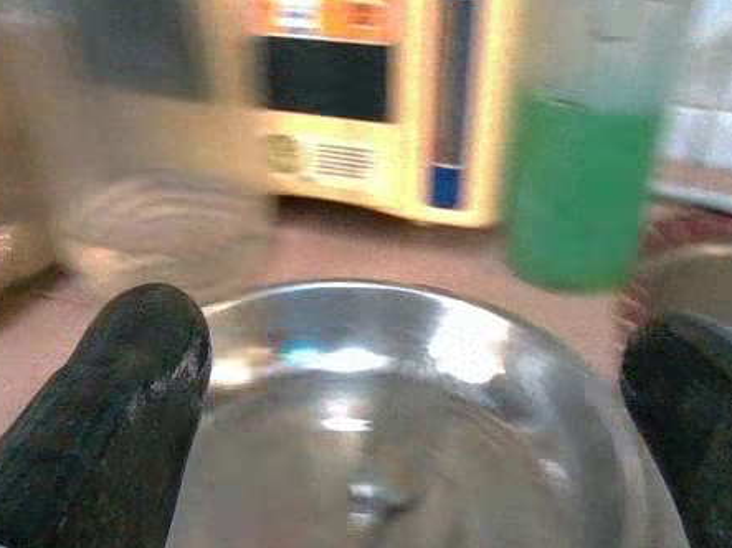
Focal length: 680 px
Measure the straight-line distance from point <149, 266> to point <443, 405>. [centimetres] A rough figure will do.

Looks like 13 cm.

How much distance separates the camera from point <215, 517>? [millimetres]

The depth is 185 mm.

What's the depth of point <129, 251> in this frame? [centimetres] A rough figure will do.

27 cm.

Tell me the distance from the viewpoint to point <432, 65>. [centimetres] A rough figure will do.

Looks like 27 cm.

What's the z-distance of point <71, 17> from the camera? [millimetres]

Roughly 225 mm.

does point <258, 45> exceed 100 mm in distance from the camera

yes

